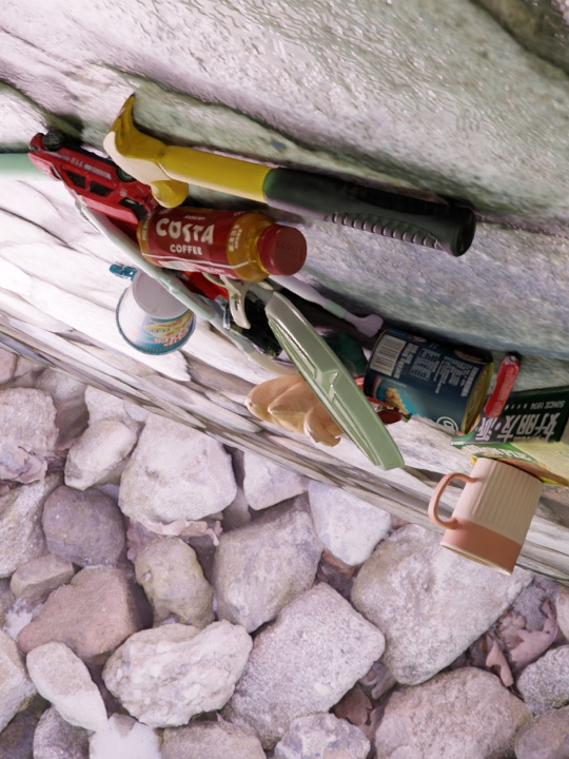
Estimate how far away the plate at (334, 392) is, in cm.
102.0
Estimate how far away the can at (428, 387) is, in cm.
94.6
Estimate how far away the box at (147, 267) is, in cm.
96.8
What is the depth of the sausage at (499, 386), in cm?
94.1
